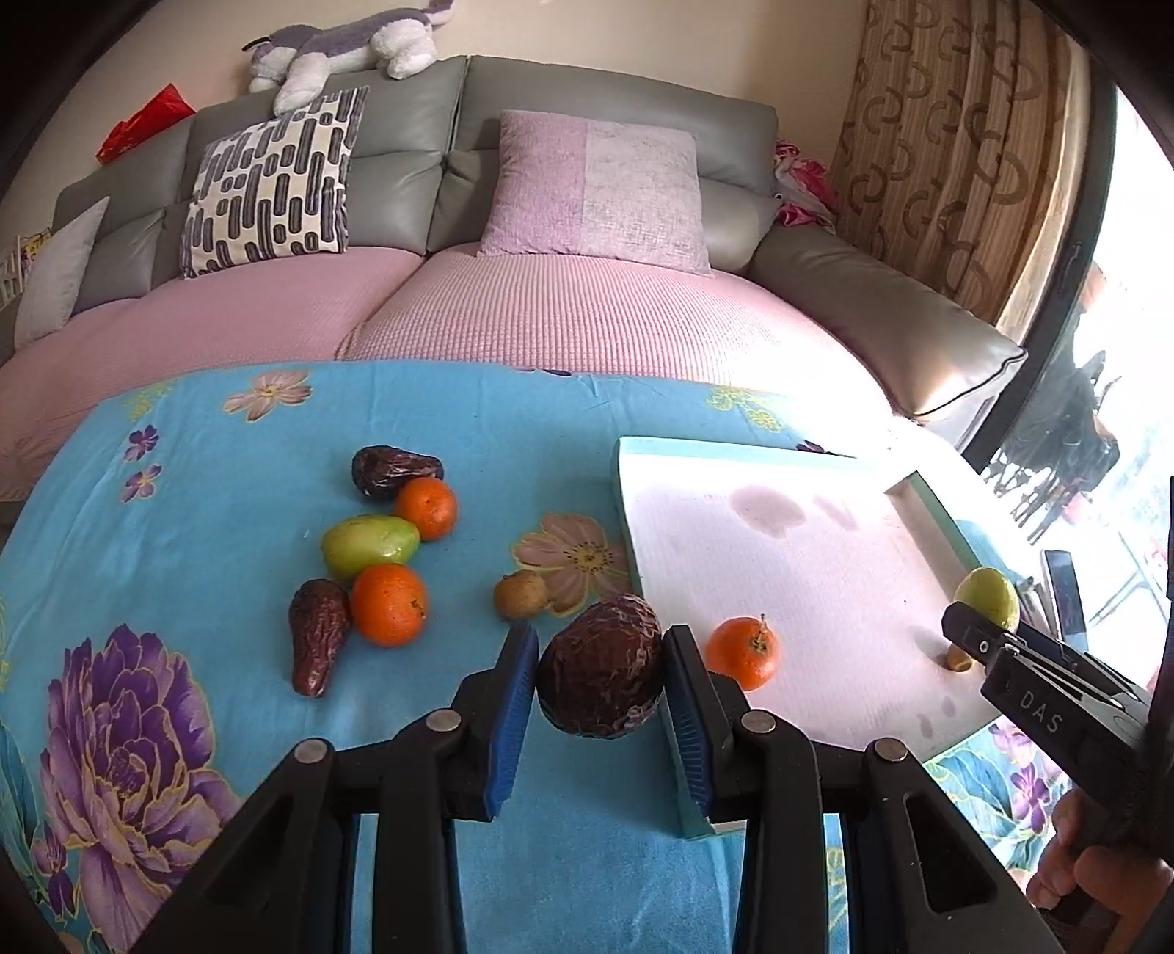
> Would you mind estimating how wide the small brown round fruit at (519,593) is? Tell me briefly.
Something like 27 millimetres.
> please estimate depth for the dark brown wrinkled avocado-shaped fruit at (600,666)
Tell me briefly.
About 105 millimetres from the camera.
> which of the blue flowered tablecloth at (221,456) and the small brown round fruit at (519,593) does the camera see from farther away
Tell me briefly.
The blue flowered tablecloth is the farther one.
